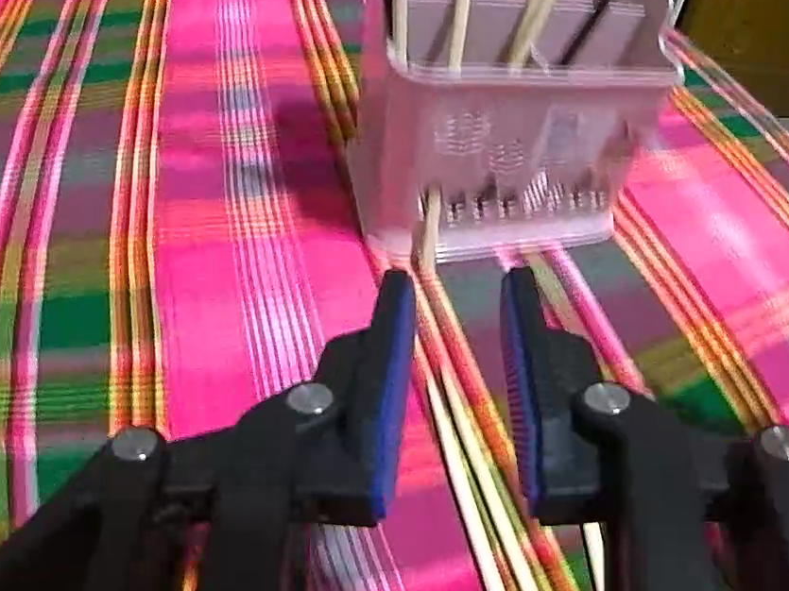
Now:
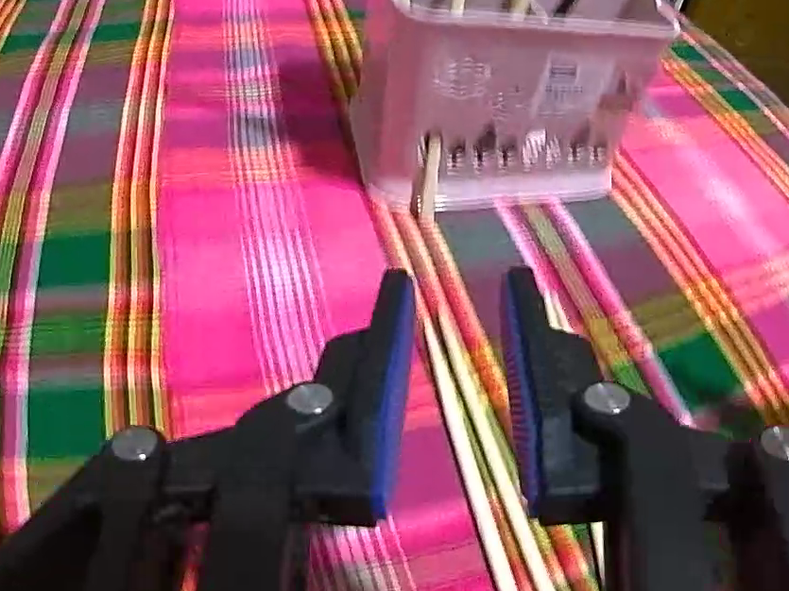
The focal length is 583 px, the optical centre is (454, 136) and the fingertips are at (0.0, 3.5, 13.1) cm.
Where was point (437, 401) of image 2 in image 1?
[441, 458]
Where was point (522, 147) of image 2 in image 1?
[523, 195]
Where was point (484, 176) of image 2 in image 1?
[485, 225]
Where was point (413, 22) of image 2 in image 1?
[410, 82]
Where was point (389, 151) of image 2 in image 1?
[389, 205]
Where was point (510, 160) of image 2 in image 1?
[511, 208]
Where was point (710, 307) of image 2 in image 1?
[712, 351]
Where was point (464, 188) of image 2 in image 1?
[465, 238]
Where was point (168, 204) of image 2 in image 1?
[166, 260]
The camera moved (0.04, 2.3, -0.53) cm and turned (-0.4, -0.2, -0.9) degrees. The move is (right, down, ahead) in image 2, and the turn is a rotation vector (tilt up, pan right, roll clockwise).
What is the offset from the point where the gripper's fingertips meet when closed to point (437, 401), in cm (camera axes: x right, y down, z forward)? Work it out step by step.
Same point in image 1: (441, 458)
Lens distortion: too large to triangulate
Depth ≈ 21.4 cm
Right of the camera ≈ -0.6 cm
Down from the camera ≈ 10.5 cm
From the fingertips = (right, down, depth) − fingertips = (-0.6, 10.5, 21.4) − (0.0, 3.5, 13.1) = (-0.6, 7.0, 8.3) cm
Would the fingertips close on that exact spot? no
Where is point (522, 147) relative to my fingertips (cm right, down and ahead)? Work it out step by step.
Same point in image 1: (523, 195)
Lens distortion: small
With the camera's turn undone = (523, 195) rotated by (0.4, 0.2, 0.9) degrees = (524, 192)
Shift in y = 192 − 147 = 45 px
Pixels from centre = 192 − 136 = 56 px
Depth = (focal length × move down − pixels from centre × move ahead) / shift = (583 × 2.3 − 56 × (-0.53)) / 45 = (1340.9 − (-29.68)) / 45 = 1370.58 / 45 = 30.5 cm
Right of the camera = (x − centre x) × depth / focal length = (522 − 454) × 30.5 / 583 = 3.6 cm
Down from the camera = (y − centre y) × depth / focal length = (147 − 136) × 30.5 / 583 = 0.6 cm
From the fingertips = (right, down, depth) − fingertips = (3.6, 0.6, 30.5) − (0.0, 3.5, 13.1) = (3.6, -2.9, 17.4) cm
Would the fingertips close on that exact spot? no
